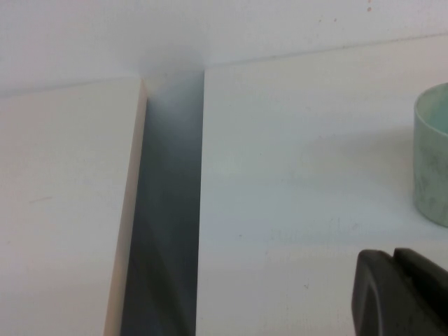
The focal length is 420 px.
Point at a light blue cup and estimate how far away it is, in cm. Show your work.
Location: (431, 104)
Opposite edges: (430, 88), (430, 219)
Span in pixels = 219 − 88 = 131 px
True span ≈ 9.9 cm
Depth = focal length × true span ÷ span in pixels = 420 × 9.9 ÷ 131 = 31.7 cm
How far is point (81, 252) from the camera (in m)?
0.38
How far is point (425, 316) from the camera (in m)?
0.08
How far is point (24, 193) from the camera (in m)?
0.46
